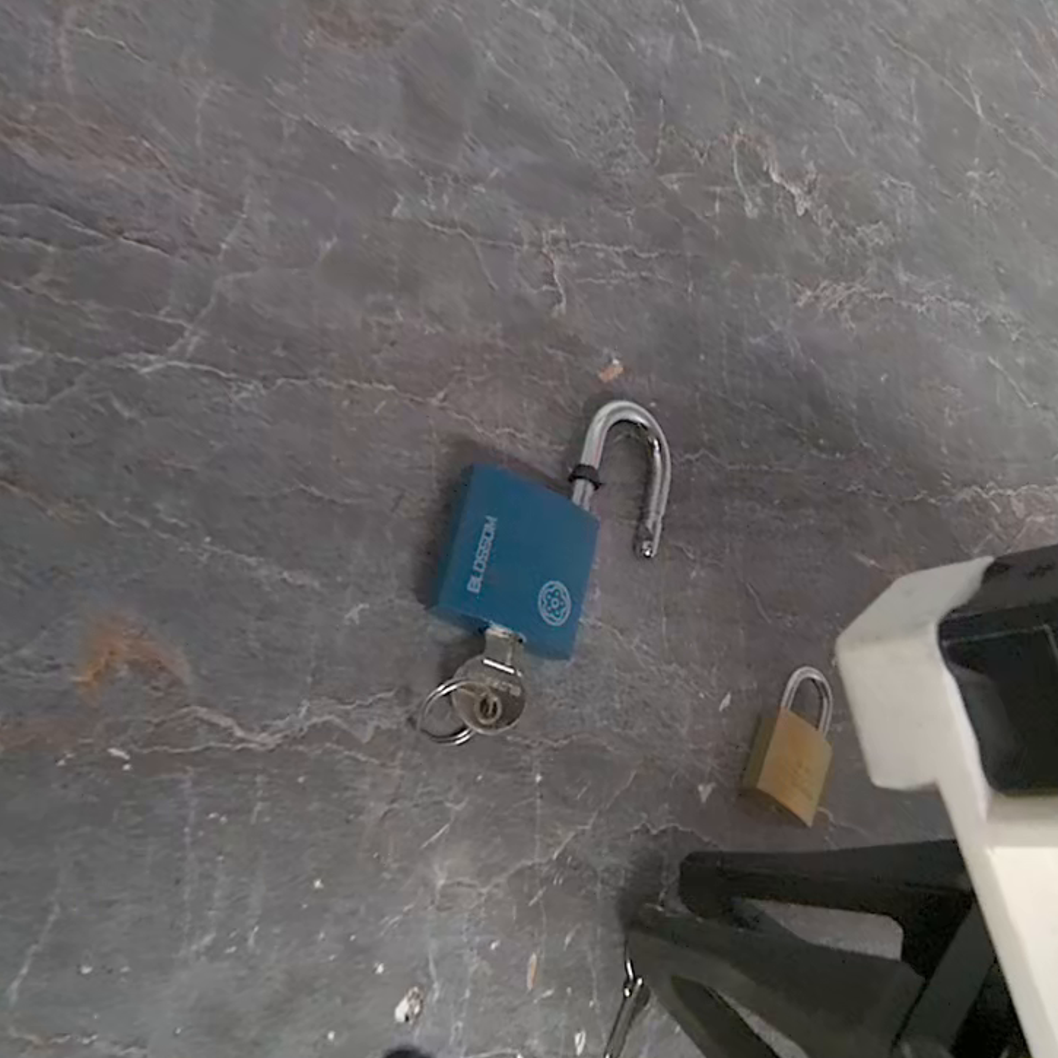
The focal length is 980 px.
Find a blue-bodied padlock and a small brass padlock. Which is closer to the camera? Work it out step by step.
Blue-bodied padlock: at (524, 537), depth ≈ 23.2 cm
Small brass padlock: at (787, 769), depth ≈ 28.1 cm
Compare the depths: 23.2 < 28.1
Answer: blue-bodied padlock
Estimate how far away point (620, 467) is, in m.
0.27
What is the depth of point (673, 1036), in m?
0.25
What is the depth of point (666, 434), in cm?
28.4
